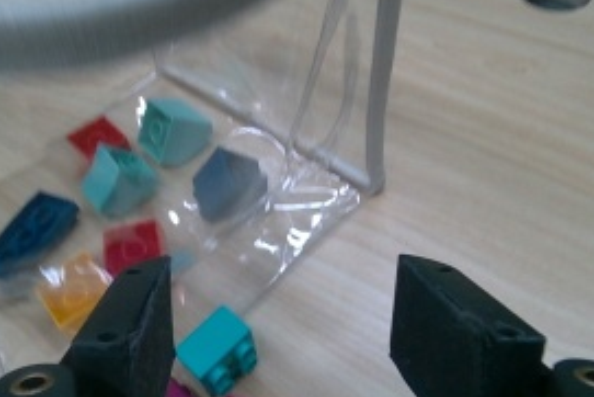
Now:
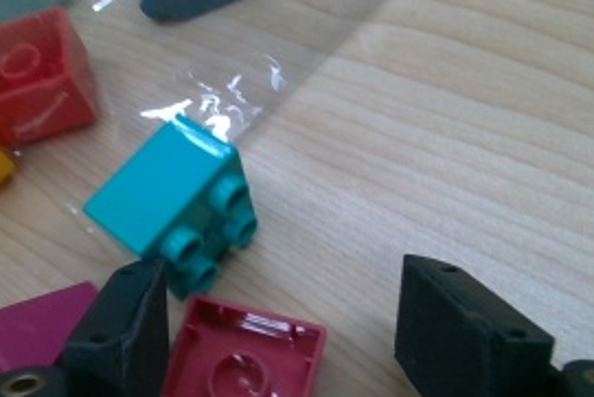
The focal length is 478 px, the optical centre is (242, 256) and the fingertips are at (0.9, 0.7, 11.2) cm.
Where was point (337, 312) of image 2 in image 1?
out of view
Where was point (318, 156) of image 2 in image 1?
[295, 317]
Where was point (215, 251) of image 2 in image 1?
[234, 374]
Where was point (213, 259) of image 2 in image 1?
[232, 379]
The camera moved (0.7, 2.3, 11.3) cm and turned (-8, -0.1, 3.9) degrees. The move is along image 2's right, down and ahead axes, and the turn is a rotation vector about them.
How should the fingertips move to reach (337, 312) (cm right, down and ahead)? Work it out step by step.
Match in image 1: out of view, so can't triangulate
Depth ~ 11.7 cm
Right of the camera = (x - centre x) * depth / focal length = (337 - 242) * 11.7 / 478 = 2.3 cm
Down from the camera = (y - centre y) * depth / focal length = (312 - 256) * 11.7 / 478 = 1.4 cm
Offset = (right, down, depth) - fingertips = (2.3, 1.4, 11.7) - (0.9, 0.7, 11.2) = (1.4, 0.7, 0.5) cm
If I closed now, would that point be between the fingertips? yes
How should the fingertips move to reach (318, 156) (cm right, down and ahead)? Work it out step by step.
Match in image 1: (295, 317)
Lens distortion: small
Corrected for the turn = (295, 317) rotated by (8, 0.1, -3.9) degrees = (297, 246)
Parallax in y = 246 - 156 = 90 px
Pixels from centre = 246 - 256 = -10 px
Depth = (focal length * move down - pixels from centre * move ahead) / parallax = (478 * 2.3 - (-10) * 11.3) / 90 = (1099.4 - (-113)) / 90 = 1212.4 / 90 = 13.5 cm
Right of the camera = (x - centre x) * depth / focal length = (318 - 242) * 13.5 / 478 = 2.1 cm
Down from the camera = (y - centre y) * depth / focal length = (156 - 256) * 13.5 / 478 = -2.8 cm
Offset = (right, down, depth) - fingertips = (2.1, -2.8, 13.5) - (0.9, 0.7, 11.2) = (1.2, -3.5, 2.3) cm
If I closed now, would that point be between the fingertips? no
